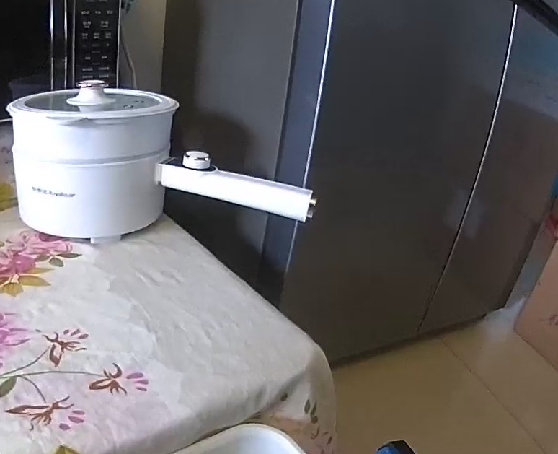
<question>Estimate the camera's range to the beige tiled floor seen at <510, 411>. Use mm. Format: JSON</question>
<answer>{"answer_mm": 844}</answer>
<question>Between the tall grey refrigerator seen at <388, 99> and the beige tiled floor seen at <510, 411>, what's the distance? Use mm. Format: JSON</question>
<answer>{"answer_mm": 714}</answer>
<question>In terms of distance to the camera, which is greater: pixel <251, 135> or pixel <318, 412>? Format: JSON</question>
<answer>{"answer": "pixel <251, 135>"}</answer>
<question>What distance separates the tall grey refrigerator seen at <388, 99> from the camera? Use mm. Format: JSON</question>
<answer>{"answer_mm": 597}</answer>
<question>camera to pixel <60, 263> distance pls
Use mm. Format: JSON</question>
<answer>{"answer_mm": 493}</answer>
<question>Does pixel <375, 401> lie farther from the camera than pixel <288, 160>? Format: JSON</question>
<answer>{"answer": true}</answer>
